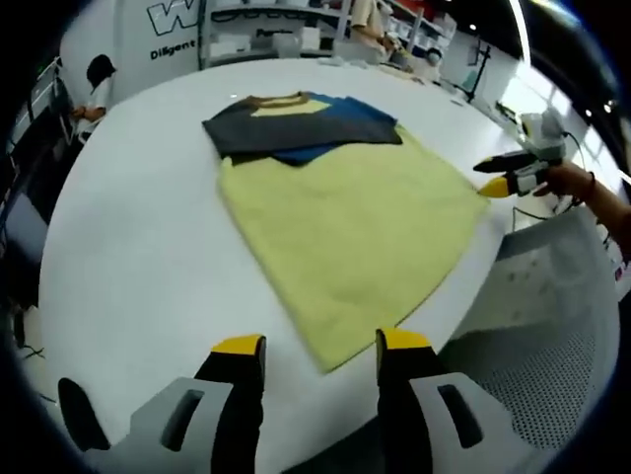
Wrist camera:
The 3D distance between the spot at [231, 262] and the spot at [328, 66] comes to 100.0cm.
From the spot at [279, 136] to the spot at [350, 251] it is 19.2cm.
The straight-line distance between the spot at [152, 210] and the spot at [286, 160] is 17.1cm.
Between the spot at [328, 66] and the spot at [231, 262], the one closer to the camera is the spot at [231, 262].
The distance between the lens and the spot at [152, 210] is 17.6cm.
The estimated depth of the spot at [206, 293] from the camera is 14.2cm.
